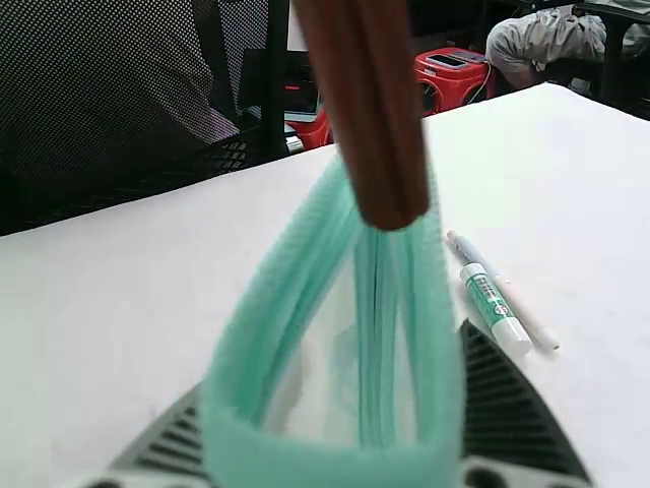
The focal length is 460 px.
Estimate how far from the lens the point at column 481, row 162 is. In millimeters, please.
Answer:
543
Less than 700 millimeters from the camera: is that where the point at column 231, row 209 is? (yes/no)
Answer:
Yes
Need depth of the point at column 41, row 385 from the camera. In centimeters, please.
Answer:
30.1
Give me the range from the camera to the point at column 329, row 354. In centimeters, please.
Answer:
28.2
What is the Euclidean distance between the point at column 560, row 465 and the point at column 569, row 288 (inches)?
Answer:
13.7
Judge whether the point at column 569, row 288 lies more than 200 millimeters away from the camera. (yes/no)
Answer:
Yes
